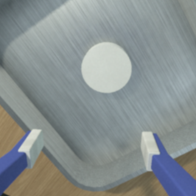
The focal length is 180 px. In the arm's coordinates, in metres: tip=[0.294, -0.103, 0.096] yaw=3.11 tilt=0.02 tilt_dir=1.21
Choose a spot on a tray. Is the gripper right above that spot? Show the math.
Tray: pixel (83, 11)
Going straight down, the gripper lands at: (99, 89)
Error right in the picture ≈ -0.021 m
Error up in the picture ≈ 0.087 m
Picture right, in the arm's axes = (cos(yaw), sin(yaw)) = (cos(3.11), sin(3.11)) = (-1.000, 0.032)
Picture up, in the arm's axes = (-sin(yaw), cos(yaw)) = (-0.032, -1.000)
Move = error right · picture right + error up · picture up = -0.021 · (-1.000, 0.032) + 0.087 · (-0.032, -1.000) = (0.018, -0.088) m
Target = tip + move = (0.294, -0.103) + (0.018, -0.088) = (0.312, -0.191) m
Distance to move = √(0.018² + (-0.088)²) = 0.090 m
Lined up (within 0.02 m)? 0.090 ≥ 0.02, so no
